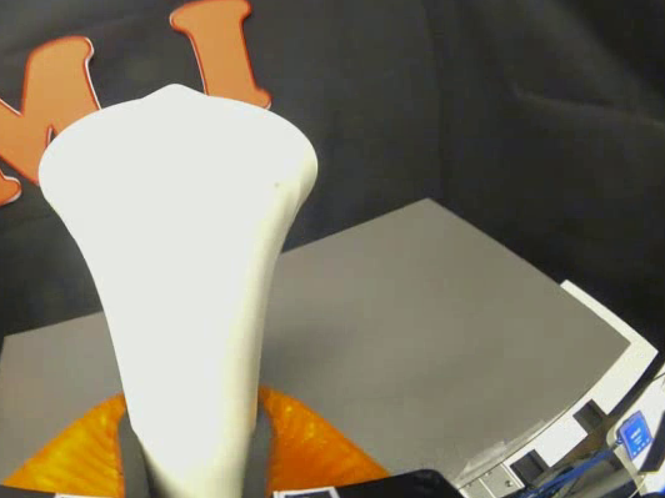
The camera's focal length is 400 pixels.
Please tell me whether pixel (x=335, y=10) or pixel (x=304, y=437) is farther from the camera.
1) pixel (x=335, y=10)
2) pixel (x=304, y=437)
1
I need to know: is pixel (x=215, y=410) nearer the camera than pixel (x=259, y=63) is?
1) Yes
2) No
1
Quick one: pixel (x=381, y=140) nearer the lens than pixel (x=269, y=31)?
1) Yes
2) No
2
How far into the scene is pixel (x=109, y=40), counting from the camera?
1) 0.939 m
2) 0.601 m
2
